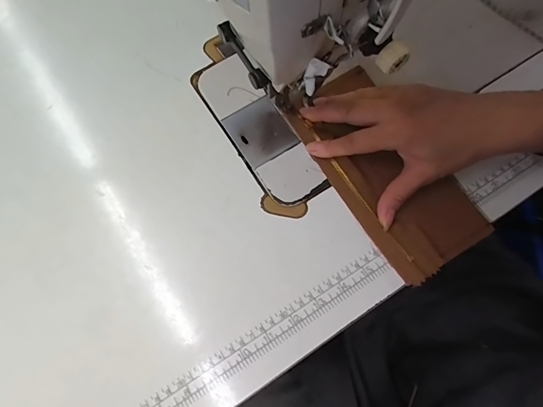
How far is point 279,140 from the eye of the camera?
0.34m

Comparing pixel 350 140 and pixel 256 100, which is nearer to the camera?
pixel 350 140

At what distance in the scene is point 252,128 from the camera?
1.144 ft

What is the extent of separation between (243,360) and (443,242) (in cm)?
20.4

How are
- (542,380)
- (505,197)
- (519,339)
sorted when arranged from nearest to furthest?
1. (542,380)
2. (505,197)
3. (519,339)

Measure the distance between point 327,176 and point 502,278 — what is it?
299mm

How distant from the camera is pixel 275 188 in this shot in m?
0.33

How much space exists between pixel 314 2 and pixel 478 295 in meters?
0.43

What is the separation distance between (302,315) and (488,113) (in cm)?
22.3

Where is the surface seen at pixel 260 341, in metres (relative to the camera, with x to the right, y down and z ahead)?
(-0.009, 0.117, 0.291)

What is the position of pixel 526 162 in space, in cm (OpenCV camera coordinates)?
(24.3, -3.9, 32.3)

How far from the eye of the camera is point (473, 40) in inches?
15.19

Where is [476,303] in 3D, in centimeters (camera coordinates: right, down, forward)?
(27.1, 13.2, 44.8)

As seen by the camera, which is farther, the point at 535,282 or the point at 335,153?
the point at 535,282

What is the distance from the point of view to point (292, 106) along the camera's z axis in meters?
0.35

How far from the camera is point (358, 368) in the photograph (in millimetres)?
415

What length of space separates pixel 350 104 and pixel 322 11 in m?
0.13

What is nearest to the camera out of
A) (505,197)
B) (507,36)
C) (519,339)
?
(505,197)

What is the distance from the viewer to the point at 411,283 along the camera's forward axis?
29.3cm

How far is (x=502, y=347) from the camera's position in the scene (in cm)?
42.2

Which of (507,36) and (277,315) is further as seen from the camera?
(507,36)

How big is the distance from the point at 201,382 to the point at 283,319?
0.08m

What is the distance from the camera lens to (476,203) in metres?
0.32
